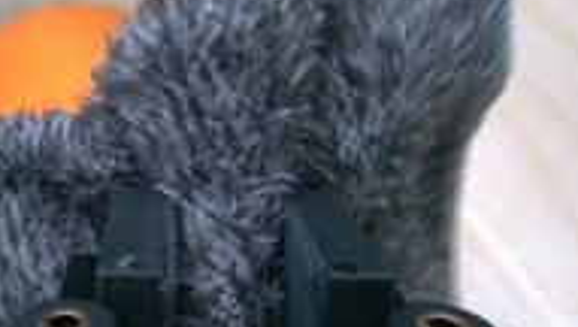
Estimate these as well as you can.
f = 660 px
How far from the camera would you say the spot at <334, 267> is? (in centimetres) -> The spot at <334, 267> sits about 7.6 cm away.
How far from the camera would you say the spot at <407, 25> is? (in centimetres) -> The spot at <407, 25> sits about 9.5 cm away.
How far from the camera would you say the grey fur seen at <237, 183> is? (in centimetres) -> The grey fur seen at <237, 183> sits about 8.8 cm away.
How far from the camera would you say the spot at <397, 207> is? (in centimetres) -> The spot at <397, 207> sits about 10.3 cm away.
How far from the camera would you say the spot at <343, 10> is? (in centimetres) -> The spot at <343, 10> sits about 9.2 cm away.
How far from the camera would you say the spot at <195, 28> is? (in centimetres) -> The spot at <195, 28> sits about 8.2 cm away.
